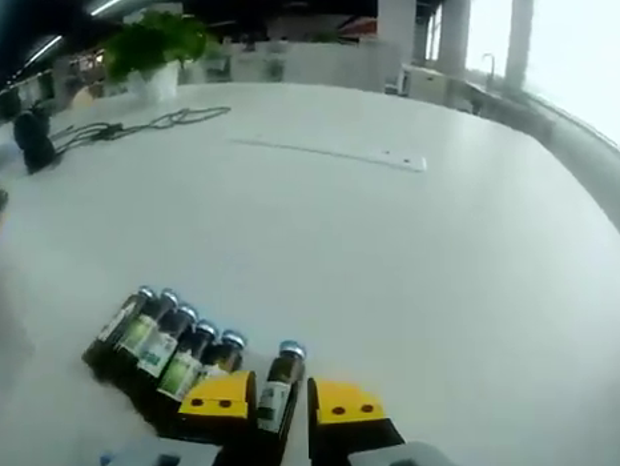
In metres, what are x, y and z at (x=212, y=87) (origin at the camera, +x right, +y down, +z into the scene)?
(-0.358, -0.553, 0.913)

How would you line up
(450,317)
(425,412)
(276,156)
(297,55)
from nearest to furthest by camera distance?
(425,412) → (450,317) → (276,156) → (297,55)

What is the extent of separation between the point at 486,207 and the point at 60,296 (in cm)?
45.3

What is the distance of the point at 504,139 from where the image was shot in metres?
0.591

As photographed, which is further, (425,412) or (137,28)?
(137,28)

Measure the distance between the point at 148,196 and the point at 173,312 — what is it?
7.65 inches

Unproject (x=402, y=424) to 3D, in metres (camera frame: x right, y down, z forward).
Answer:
(0.050, 0.099, 0.117)

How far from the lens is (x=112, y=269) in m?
0.193

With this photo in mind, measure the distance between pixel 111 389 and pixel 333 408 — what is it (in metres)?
0.134

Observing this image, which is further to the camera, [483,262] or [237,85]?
[237,85]

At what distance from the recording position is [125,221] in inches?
9.66

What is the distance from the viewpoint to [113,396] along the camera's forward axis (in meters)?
0.113

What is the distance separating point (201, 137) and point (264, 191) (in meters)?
0.233

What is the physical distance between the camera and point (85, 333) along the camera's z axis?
0.142 meters

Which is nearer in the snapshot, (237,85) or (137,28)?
(137,28)

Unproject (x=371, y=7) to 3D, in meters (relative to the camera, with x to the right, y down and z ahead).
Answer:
(1.215, -4.137, 3.858)

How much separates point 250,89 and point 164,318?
847 millimetres

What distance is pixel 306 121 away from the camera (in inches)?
19.99

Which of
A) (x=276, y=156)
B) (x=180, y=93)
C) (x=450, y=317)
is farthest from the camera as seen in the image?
(x=180, y=93)

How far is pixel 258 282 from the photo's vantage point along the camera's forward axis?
194 mm

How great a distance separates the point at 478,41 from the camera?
2.384 metres

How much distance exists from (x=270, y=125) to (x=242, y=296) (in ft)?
1.257

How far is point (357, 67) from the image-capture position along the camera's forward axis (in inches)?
41.25
